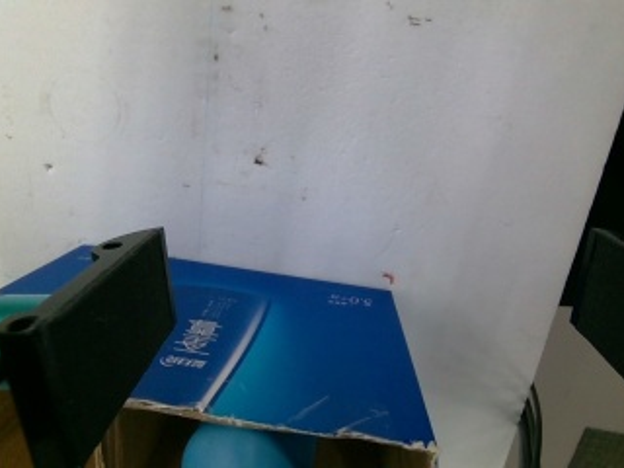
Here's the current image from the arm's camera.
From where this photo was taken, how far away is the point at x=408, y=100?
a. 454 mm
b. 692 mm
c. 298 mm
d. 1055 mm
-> c. 298 mm
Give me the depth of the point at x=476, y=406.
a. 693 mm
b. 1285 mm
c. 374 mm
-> c. 374 mm
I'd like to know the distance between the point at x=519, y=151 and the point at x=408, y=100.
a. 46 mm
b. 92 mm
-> b. 92 mm
